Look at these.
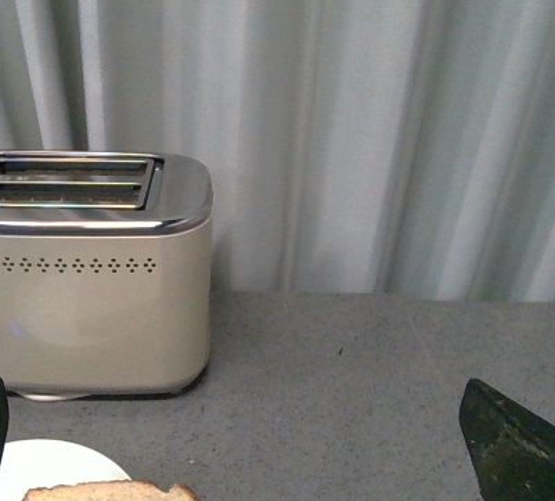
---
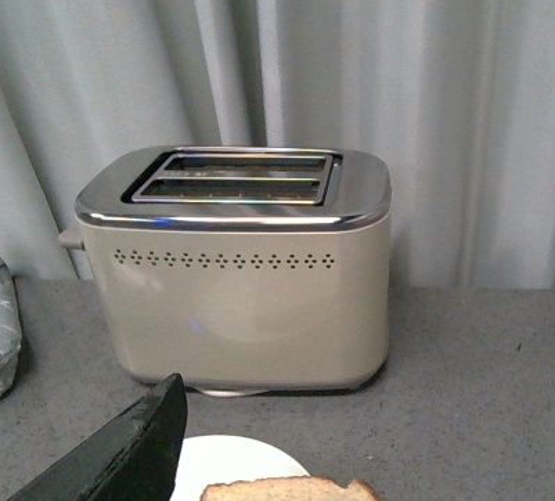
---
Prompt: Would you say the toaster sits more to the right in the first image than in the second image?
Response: No

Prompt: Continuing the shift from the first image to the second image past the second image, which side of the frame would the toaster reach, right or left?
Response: Right

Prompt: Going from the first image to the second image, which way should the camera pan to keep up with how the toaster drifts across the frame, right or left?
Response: Right

